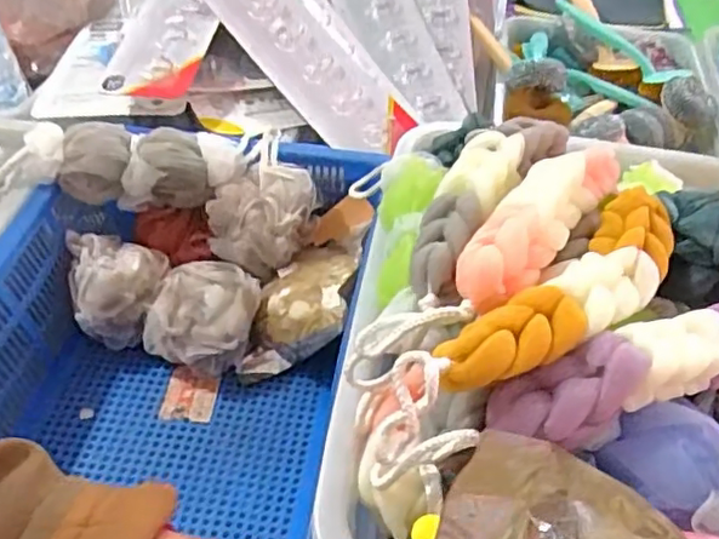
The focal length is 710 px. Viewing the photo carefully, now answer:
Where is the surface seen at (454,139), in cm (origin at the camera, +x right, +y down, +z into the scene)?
(9.6, -13.0, 71.7)

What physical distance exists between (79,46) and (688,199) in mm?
786

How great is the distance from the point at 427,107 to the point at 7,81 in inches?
21.00

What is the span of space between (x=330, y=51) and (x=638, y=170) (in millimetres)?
411

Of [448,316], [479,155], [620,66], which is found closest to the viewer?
[448,316]

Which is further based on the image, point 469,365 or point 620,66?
point 620,66

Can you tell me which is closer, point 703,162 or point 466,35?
point 703,162

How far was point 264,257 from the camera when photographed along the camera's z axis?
0.761 m

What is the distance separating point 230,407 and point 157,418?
0.233ft

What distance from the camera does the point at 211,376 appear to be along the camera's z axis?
28.76 inches

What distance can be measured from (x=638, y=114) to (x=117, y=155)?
0.628 meters

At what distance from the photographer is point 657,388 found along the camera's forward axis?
455 millimetres

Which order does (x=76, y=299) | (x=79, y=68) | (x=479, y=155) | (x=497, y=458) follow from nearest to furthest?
(x=497, y=458)
(x=479, y=155)
(x=76, y=299)
(x=79, y=68)

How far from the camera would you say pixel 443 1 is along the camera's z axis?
3.386ft

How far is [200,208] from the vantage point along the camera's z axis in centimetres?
77.1

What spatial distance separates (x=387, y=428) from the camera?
0.453m

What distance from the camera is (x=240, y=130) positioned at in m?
0.833

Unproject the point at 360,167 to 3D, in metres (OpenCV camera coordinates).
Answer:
(0.003, -0.112, 0.794)

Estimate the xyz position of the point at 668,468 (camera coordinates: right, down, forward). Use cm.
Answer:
(20.4, 13.1, 45.0)

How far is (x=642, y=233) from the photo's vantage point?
527mm

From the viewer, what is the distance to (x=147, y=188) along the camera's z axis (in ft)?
2.497

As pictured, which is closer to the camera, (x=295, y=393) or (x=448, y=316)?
(x=448, y=316)

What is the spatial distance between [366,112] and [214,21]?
22.3cm
